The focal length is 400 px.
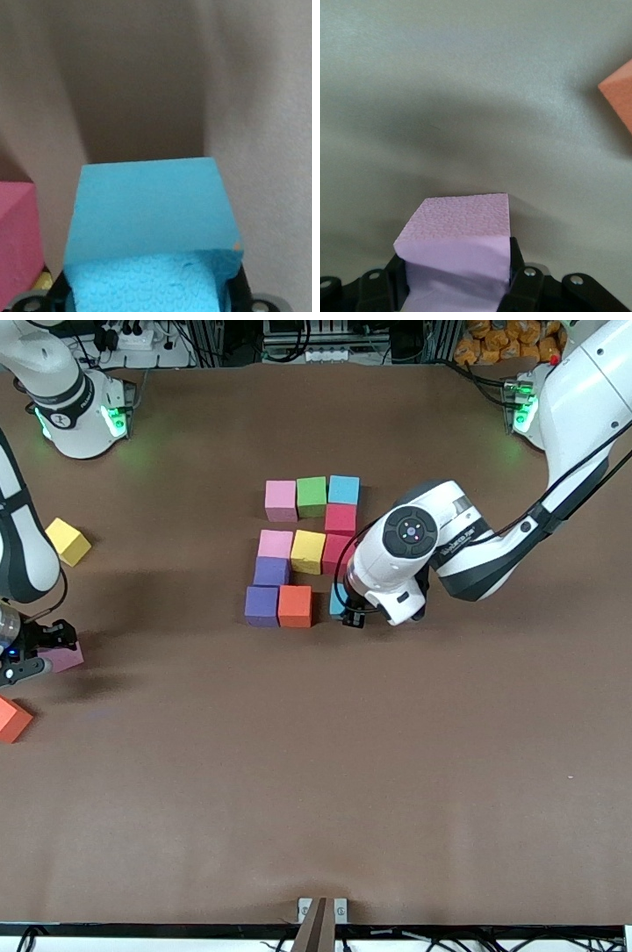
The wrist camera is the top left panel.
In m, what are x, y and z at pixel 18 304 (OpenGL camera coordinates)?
(-0.040, -0.044, -0.122)

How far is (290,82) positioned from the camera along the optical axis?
0.592 ft

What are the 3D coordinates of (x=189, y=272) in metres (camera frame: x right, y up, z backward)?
(0.011, -0.037, -0.128)

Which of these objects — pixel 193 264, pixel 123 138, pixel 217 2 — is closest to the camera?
pixel 193 264

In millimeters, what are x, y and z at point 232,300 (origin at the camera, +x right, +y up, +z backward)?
(24, -45, -126)

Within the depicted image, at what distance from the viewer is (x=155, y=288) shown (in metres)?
0.13

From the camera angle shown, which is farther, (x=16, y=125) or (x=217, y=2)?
(x=16, y=125)

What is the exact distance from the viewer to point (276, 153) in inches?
7.71

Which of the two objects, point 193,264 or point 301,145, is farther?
point 301,145

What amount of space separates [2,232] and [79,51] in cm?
9.7

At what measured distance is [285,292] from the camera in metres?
0.23

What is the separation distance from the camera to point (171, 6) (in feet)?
0.58

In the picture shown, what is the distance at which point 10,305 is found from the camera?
123 mm

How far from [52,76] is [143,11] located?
2.25 inches

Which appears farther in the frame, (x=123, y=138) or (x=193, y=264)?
(x=123, y=138)

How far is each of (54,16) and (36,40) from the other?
1.6 cm

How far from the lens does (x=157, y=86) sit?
193 millimetres

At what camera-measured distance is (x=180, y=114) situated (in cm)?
19.7

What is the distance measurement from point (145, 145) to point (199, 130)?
0.03 meters

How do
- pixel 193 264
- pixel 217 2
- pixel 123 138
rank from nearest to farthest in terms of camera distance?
pixel 193 264
pixel 217 2
pixel 123 138

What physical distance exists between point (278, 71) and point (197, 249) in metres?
0.10

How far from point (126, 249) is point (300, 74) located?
0.372 ft

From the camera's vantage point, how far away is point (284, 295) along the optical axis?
23.0 centimetres
